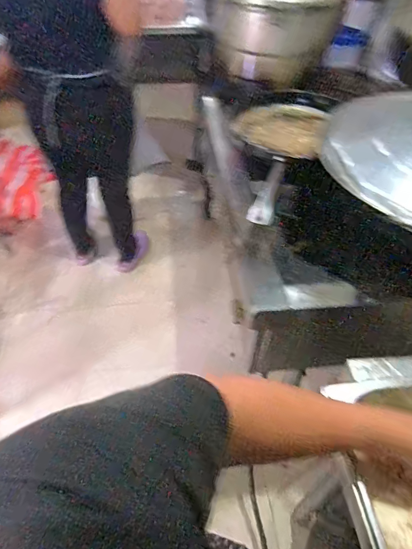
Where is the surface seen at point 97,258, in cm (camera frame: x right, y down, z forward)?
(-52.8, -7.7, 185.8)

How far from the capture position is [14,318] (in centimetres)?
171.6

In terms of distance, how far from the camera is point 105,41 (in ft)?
4.632

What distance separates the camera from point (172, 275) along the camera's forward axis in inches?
72.19

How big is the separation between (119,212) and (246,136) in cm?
87.5

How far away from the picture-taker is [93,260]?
1.861m

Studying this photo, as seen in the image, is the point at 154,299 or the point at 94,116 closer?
the point at 94,116

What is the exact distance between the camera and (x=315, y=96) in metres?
1.119

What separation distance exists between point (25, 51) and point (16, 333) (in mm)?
1133

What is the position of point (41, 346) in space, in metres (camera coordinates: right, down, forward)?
(-0.734, 0.319, 1.713)

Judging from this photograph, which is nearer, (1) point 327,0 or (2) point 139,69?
(1) point 327,0

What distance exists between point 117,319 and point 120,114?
36.33 inches

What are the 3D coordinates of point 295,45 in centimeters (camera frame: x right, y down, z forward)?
(26.4, -67.8, 111.8)

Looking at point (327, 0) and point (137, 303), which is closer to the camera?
point (327, 0)

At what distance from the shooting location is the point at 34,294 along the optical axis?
5.897ft

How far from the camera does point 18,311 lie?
5.722 feet

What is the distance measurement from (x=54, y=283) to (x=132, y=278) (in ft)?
1.218

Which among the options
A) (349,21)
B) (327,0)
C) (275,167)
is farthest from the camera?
(349,21)

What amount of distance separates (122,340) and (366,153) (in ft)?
4.516

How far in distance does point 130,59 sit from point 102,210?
661 mm

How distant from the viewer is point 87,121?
1.585 m

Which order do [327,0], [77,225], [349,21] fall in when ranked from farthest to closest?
1. [77,225]
2. [349,21]
3. [327,0]

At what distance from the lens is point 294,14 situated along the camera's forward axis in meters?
1.062
